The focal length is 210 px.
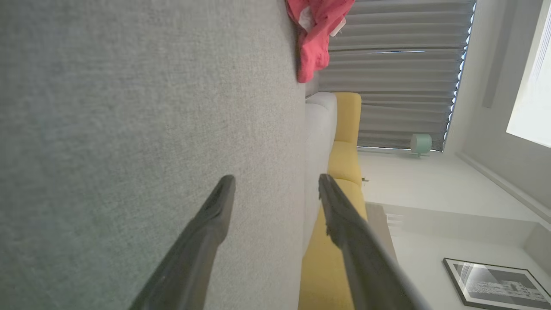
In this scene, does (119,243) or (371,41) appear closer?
(119,243)

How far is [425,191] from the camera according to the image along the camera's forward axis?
2.166m

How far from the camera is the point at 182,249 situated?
0.064m

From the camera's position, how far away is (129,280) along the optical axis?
0.348 ft

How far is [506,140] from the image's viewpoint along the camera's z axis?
237.1cm

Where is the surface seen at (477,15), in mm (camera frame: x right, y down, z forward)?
(2670, -1975, 2598)

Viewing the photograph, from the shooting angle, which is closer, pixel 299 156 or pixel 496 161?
pixel 299 156

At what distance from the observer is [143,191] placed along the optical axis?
4.10 inches

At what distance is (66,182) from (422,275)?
1.945 meters

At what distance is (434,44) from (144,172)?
403.9cm

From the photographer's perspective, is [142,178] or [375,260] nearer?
[375,260]

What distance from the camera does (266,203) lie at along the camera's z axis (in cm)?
22.8

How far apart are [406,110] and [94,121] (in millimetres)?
3976

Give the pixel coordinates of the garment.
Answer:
(318, 34)

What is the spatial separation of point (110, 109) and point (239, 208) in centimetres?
11.7

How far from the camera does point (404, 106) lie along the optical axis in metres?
3.303

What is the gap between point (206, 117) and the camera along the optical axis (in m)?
0.132

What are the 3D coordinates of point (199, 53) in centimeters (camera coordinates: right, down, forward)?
(-4.4, -6.4, 12.0)
